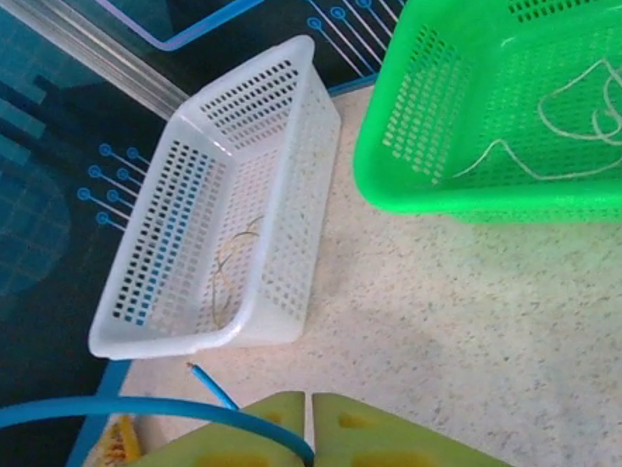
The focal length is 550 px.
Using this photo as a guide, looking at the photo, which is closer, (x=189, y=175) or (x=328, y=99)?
(x=328, y=99)

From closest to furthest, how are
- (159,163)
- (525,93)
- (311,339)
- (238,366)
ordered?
1. (525,93)
2. (311,339)
3. (238,366)
4. (159,163)

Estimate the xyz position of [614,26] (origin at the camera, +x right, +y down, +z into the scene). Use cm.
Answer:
(24.7, -16.9, 44.3)

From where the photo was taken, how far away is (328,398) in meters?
0.089

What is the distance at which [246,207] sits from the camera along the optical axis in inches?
27.31

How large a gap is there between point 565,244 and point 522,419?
0.127 m

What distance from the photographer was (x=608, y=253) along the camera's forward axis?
1.219 feet

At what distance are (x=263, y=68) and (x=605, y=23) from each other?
0.351m

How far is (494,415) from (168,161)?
50.3 centimetres

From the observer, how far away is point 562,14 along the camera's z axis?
47.4 cm

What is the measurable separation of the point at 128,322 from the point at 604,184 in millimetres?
509

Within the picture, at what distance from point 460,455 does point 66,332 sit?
0.765 m

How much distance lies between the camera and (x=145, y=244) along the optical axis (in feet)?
2.169

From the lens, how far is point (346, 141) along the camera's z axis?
2.052 feet

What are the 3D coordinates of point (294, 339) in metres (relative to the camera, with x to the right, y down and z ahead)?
(-0.016, 0.101, 0.530)

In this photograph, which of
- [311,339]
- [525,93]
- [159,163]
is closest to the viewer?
[525,93]

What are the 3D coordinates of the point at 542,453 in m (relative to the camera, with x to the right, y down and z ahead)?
(0.143, 0.136, 0.344)

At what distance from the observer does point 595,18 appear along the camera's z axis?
0.457m

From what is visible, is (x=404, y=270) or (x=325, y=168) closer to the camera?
(x=404, y=270)

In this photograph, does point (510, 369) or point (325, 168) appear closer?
point (510, 369)

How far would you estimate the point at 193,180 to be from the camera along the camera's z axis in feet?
2.379

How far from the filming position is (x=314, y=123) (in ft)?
1.872

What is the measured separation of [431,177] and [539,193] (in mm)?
166
